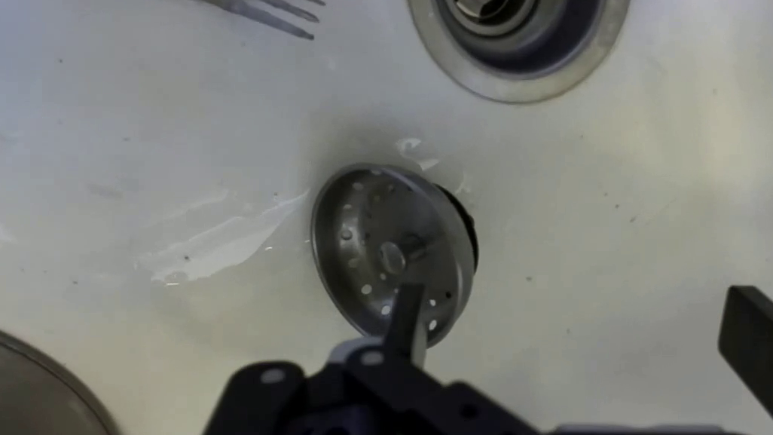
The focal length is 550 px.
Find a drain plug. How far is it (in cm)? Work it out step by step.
Location: (374, 237)
Edges: (310, 236), (475, 269)
Apparent size = √((475 − 310)² + (269 − 236)²) = 168 px
Actual size ≈ 7.5 cm
Distance = focal length × actual size ÷ apparent size = 550 × 7.5 ÷ 168 = 24.6 cm
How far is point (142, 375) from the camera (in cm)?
24.7
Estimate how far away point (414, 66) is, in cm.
24.1
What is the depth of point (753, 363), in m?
0.142
